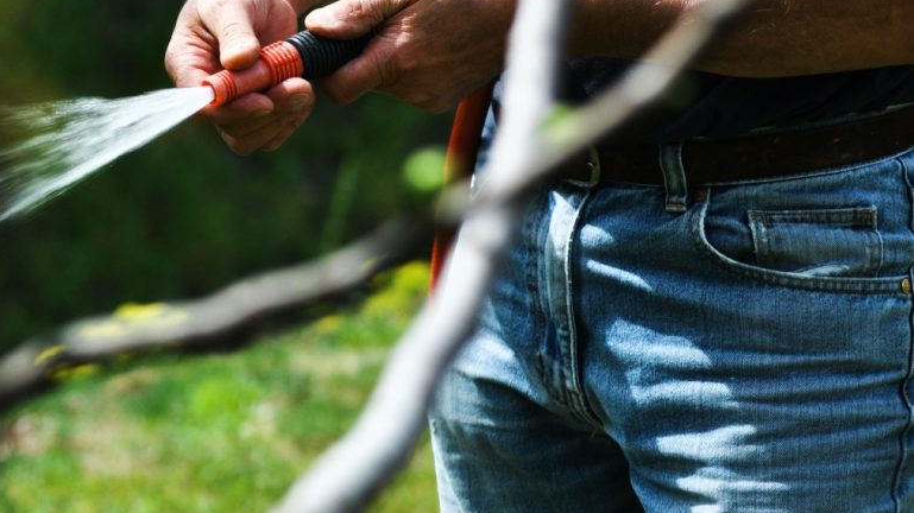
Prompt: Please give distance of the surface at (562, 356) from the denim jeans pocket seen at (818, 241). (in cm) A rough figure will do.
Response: About 17 cm.

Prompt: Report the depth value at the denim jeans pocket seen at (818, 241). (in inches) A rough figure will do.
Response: About 51 in.

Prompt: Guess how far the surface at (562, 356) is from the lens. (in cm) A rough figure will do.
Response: About 137 cm.

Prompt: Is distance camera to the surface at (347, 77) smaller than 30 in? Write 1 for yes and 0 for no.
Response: 0

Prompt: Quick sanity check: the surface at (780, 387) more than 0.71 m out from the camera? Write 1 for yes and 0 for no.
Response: 1

